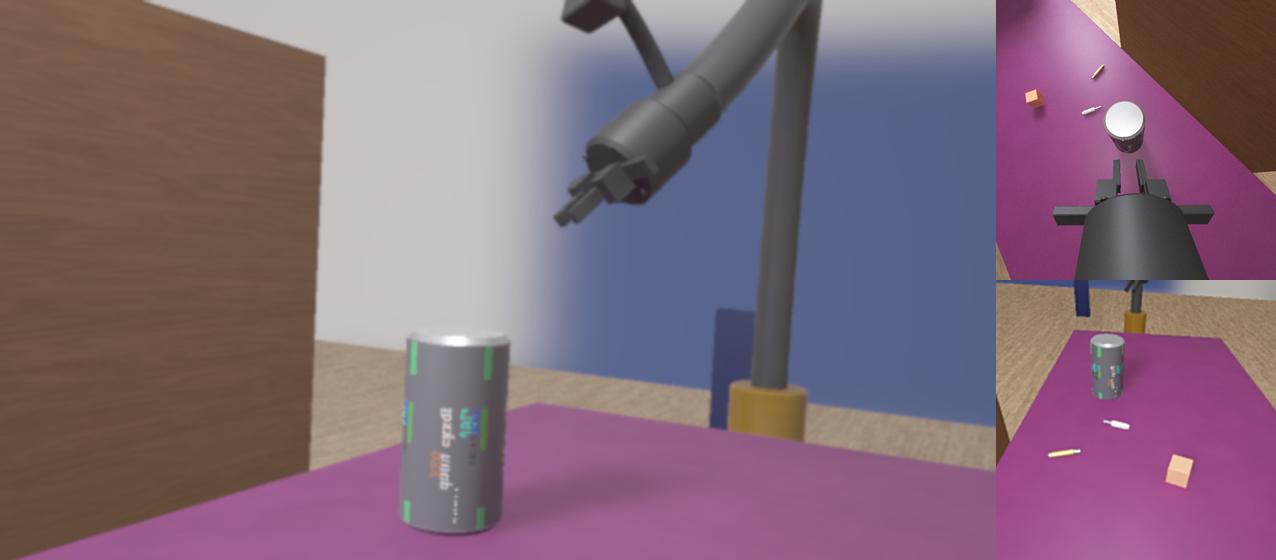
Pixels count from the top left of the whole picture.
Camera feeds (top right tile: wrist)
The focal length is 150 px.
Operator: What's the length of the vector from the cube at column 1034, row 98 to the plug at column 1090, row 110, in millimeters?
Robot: A string stretched from the cube at column 1034, row 98 to the plug at column 1090, row 110 would measure 145 millimeters.
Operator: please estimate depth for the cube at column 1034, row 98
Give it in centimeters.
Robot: From the lens, the cube at column 1034, row 98 is about 34.3 centimeters away.
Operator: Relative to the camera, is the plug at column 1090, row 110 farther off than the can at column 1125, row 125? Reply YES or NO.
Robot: YES
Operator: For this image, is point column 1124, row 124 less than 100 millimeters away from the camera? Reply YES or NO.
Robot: NO
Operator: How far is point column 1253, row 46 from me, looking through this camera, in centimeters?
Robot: The estimated depth of point column 1253, row 46 from the camera is 50.5 centimeters.
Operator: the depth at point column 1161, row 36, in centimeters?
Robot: The z-distance from the camera to point column 1161, row 36 is 75.7 centimeters.
